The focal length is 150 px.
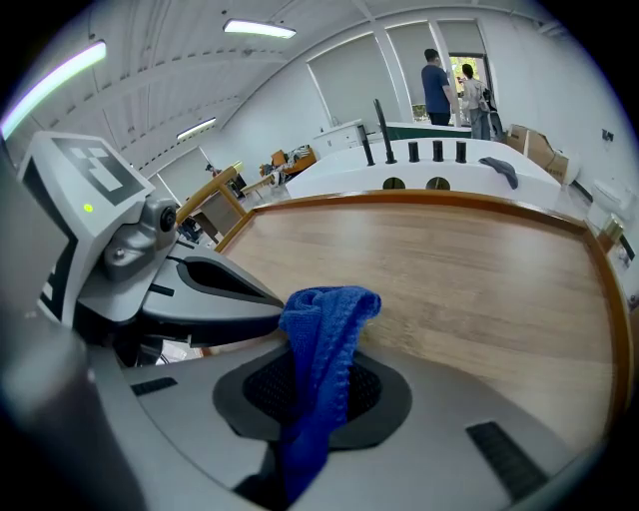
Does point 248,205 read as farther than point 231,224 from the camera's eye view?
Yes

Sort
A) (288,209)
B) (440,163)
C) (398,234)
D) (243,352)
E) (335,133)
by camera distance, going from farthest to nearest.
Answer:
1. (335,133)
2. (440,163)
3. (288,209)
4. (398,234)
5. (243,352)

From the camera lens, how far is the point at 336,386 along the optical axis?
61 millimetres

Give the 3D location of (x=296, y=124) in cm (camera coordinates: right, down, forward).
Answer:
(-49.9, -346.3, 293.9)

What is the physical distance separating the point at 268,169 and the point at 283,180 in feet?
2.66

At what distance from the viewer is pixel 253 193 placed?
353.8cm

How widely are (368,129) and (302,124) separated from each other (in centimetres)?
159.4

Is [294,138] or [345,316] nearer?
[345,316]

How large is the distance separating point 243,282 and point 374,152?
1.08 metres

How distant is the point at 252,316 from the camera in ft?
0.31

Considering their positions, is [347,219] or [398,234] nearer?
[398,234]

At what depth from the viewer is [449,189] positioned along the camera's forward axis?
0.48 meters

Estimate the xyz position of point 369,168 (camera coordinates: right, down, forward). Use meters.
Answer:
(0.253, -0.454, 0.622)

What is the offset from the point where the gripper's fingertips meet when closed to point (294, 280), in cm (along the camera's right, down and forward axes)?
(-1.8, -3.4, 6.5)

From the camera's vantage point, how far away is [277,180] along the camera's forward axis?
11.286ft

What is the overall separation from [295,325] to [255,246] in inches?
8.71

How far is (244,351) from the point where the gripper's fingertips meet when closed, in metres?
0.05

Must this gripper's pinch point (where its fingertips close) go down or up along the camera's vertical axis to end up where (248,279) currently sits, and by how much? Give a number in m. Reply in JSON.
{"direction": "up", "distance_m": 0.039}

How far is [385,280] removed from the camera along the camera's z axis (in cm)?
12.4

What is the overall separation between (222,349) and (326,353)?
146 mm

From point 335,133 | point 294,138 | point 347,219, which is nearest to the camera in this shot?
point 347,219

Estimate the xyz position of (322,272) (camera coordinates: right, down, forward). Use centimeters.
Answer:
(0.7, 0.9, 16.1)

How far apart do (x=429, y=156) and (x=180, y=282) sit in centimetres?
89.0

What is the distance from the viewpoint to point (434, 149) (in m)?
0.43

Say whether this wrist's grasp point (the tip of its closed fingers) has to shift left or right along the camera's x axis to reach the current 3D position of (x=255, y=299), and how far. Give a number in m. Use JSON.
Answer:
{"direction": "left", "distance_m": 0.040}

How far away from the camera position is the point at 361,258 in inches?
5.92

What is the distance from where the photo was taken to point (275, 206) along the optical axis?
327mm
